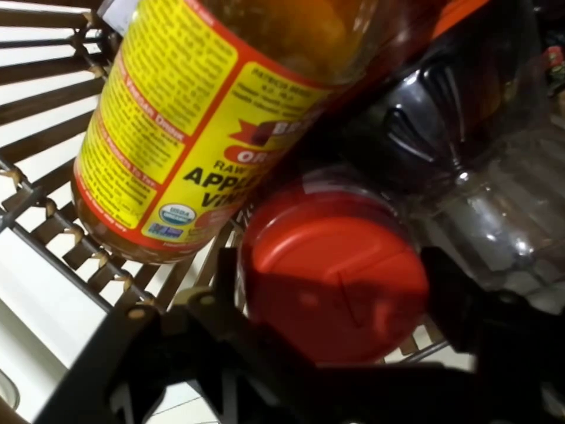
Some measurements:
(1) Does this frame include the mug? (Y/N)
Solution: N
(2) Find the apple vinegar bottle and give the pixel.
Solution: [171, 135]
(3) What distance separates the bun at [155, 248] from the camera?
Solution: bun not found
